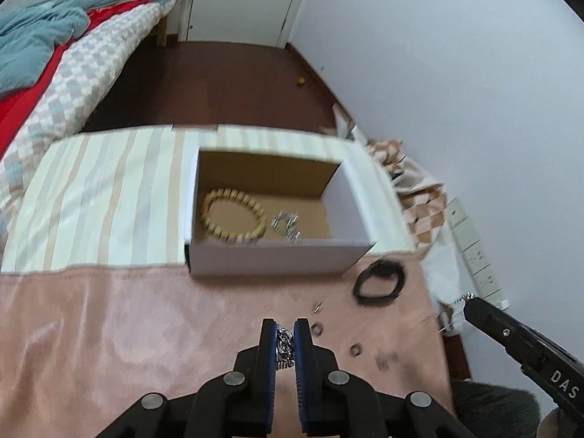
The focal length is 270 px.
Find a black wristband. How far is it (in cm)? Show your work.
Position in the image: (383, 268)
Edge pixels: (375, 305), (383, 259)
Apparent span = √((383 - 375)² + (305 - 259)²) = 47 px
Actual span ≈ 5.6 cm
Distance = focal length · actual span / apparent span = 270 · 5.6 / 47 = 32.2 cm
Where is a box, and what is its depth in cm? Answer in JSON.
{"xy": [315, 189], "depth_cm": 34.1}
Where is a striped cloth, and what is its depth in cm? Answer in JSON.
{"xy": [104, 199], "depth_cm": 26.4}
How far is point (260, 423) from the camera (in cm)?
6.5
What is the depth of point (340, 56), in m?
1.199
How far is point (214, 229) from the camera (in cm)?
28.3
